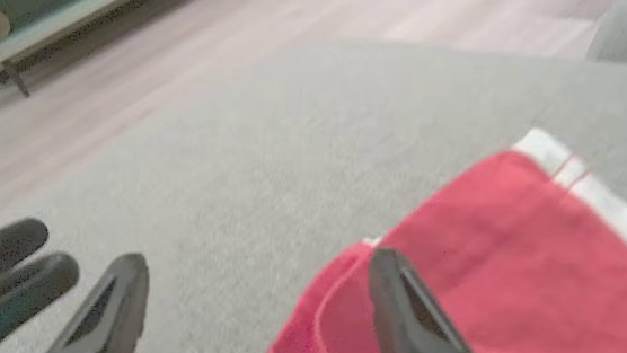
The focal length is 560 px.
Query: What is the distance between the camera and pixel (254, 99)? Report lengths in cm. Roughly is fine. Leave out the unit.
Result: 46
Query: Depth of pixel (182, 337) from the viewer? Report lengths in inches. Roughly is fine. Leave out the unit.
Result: 10
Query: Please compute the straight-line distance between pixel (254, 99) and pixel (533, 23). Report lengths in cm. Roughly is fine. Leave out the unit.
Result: 99
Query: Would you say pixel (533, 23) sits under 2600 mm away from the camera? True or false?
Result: True
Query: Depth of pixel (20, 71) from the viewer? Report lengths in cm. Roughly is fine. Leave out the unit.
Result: 224
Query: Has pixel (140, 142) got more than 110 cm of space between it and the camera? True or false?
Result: False
